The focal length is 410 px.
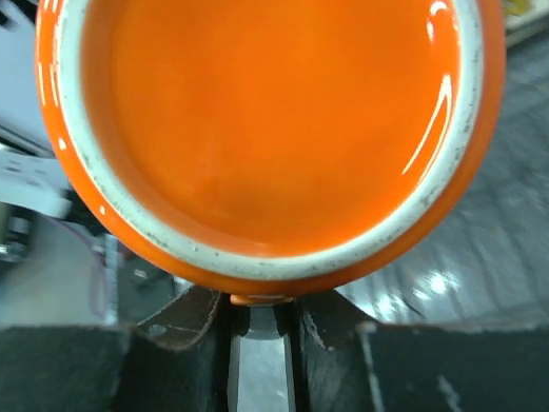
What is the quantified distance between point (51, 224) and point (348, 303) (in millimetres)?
852

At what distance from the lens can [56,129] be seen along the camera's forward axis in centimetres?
6.9

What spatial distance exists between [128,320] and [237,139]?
1.907 feet

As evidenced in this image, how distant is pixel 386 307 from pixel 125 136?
1.264ft

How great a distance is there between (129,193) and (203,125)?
0.02 metres

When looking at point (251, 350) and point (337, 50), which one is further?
point (251, 350)

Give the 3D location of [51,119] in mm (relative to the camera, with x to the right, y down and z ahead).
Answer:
(-38, -15, 69)

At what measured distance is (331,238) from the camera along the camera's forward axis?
75 mm

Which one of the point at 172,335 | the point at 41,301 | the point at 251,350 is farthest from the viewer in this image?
the point at 41,301

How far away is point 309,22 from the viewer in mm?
73

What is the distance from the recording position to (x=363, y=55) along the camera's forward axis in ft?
0.24

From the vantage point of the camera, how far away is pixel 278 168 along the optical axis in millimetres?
77

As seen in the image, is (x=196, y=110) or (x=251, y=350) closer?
(x=196, y=110)

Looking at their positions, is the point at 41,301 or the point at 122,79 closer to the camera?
the point at 122,79

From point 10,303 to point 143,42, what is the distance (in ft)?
2.89

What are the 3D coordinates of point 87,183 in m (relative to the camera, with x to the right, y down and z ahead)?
(-0.032, -0.004, 0.071)

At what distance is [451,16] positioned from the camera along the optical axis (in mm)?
66

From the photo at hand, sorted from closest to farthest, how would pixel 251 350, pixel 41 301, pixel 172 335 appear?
pixel 172 335 < pixel 251 350 < pixel 41 301

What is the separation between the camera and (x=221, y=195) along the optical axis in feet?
0.25

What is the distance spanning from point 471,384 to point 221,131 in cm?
5.8

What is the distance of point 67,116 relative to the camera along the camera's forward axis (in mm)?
68

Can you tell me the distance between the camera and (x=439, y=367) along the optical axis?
0.03 metres

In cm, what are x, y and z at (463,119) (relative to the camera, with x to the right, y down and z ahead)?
(3.2, -1.5, 7.0)
